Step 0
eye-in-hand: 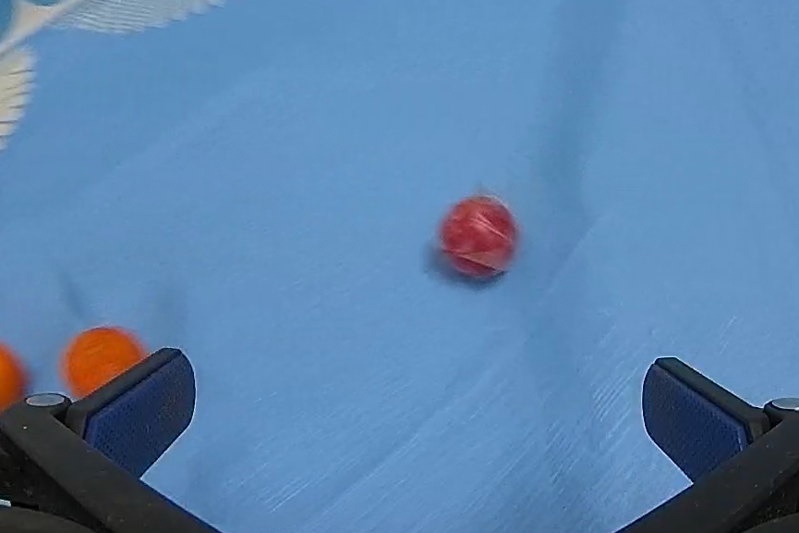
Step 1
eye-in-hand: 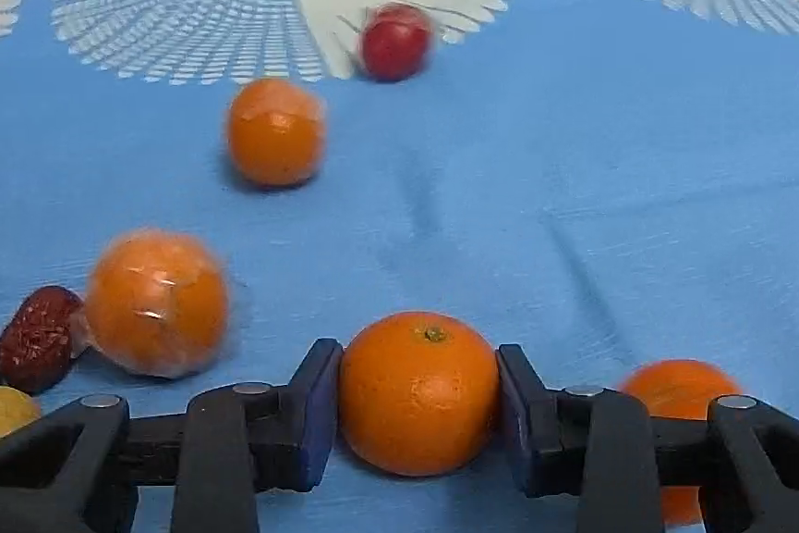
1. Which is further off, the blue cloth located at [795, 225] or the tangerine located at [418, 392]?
blue cloth
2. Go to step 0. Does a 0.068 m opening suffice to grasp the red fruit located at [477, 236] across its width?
Yes
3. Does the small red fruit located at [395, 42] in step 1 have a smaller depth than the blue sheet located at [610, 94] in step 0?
Yes
